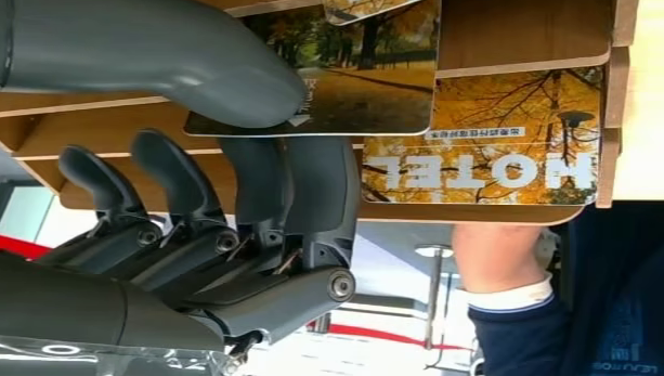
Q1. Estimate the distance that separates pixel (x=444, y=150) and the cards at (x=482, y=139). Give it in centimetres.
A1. approx. 1.2 centimetres

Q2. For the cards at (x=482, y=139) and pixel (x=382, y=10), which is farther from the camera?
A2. the cards at (x=482, y=139)

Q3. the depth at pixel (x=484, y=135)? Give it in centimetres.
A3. approx. 16.1 centimetres

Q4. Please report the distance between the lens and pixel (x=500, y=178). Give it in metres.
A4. approx. 0.159 metres

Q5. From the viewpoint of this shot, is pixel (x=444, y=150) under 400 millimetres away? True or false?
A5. true

